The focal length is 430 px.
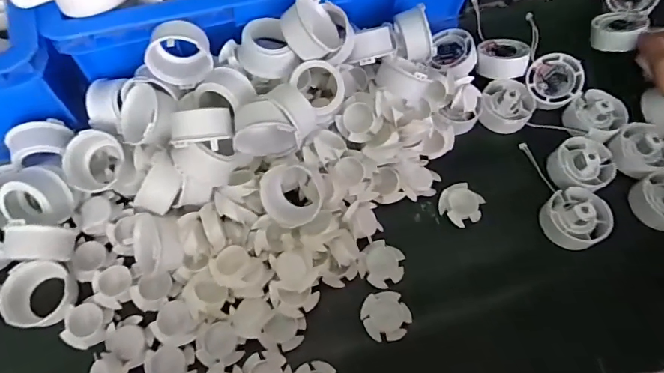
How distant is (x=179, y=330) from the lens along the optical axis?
13.54 inches

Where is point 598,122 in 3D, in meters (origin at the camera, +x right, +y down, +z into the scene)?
(0.267, -0.065, 0.444)

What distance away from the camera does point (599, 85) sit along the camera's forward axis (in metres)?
0.488

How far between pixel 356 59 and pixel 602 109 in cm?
25.6

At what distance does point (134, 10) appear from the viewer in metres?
0.362

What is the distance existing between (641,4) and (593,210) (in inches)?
11.25

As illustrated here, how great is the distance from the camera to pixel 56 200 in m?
0.358

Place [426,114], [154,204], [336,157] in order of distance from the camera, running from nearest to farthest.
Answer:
[154,204]
[336,157]
[426,114]

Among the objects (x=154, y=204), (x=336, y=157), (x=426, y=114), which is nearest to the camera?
(x=154, y=204)

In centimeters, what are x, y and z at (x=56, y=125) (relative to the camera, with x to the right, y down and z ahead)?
(-24.3, -5.4, 37.2)

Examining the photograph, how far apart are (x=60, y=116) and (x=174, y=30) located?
0.142 m

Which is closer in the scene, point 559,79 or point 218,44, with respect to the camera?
point 218,44

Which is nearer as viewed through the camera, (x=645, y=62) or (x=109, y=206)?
(x=109, y=206)

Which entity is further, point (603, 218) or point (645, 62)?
point (645, 62)

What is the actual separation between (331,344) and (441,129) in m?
0.225

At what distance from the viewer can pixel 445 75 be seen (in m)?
0.428

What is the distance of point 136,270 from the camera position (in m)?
0.369

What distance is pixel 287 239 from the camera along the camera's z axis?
363 mm

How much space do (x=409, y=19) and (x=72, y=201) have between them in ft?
1.152

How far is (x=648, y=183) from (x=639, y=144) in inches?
1.65

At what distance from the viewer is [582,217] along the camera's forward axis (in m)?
0.398

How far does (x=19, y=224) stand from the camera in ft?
1.064

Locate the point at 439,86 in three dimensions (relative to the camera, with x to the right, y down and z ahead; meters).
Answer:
(0.105, -0.098, 0.428)
